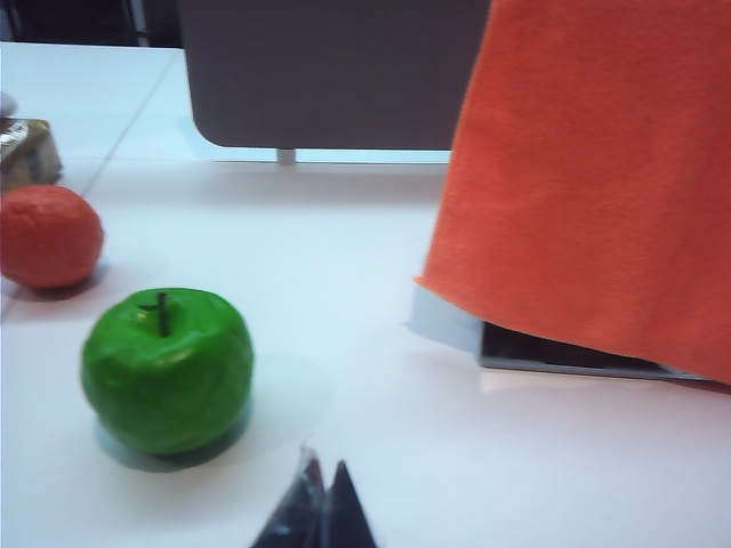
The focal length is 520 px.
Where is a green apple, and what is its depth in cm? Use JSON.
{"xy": [168, 368], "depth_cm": 22.4}
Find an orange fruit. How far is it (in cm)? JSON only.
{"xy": [46, 235], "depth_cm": 33.8}
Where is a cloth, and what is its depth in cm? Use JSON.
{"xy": [594, 194], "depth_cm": 30.7}
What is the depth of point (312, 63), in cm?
56.8
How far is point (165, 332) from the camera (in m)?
0.24
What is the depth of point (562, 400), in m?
0.32
